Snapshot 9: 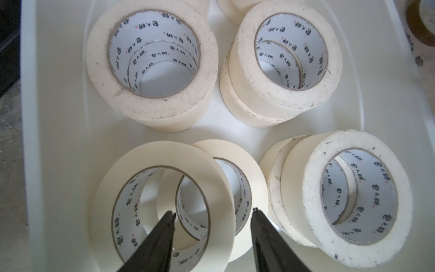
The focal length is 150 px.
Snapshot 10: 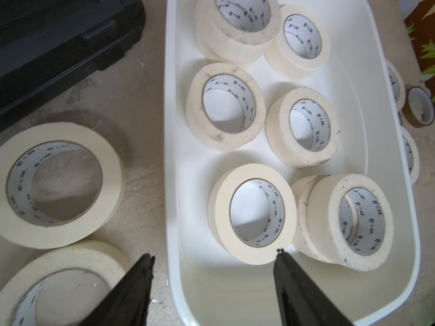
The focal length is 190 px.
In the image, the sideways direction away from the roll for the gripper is right.
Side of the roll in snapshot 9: left.
